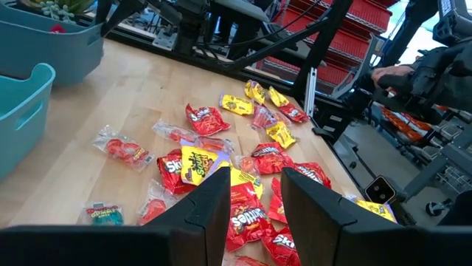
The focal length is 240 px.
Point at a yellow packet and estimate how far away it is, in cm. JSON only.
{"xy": [279, 132], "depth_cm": 47.7}
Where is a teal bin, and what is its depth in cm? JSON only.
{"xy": [20, 89], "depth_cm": 26.2}
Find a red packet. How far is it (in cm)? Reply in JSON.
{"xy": [205, 118], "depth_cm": 42.8}
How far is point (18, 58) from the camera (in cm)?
28.2
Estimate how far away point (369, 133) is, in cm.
348.5
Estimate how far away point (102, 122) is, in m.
0.338
